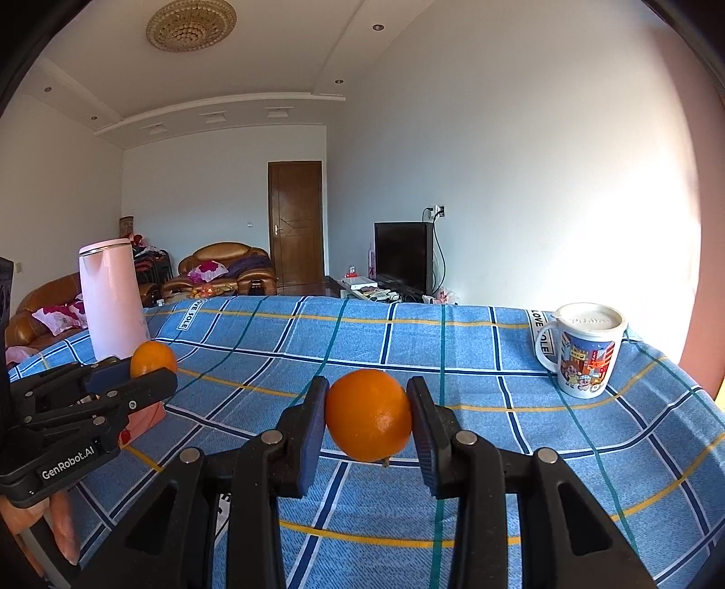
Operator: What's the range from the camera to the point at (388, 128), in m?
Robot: 2.07 meters
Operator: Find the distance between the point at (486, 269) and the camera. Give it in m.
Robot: 1.37 meters
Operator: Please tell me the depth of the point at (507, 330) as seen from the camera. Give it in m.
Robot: 0.37 meters
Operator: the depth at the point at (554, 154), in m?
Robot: 0.81 meters
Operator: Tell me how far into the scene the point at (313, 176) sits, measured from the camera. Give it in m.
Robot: 4.15 meters
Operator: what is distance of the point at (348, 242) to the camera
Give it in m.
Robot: 3.52 meters
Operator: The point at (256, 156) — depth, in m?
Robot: 3.67 meters
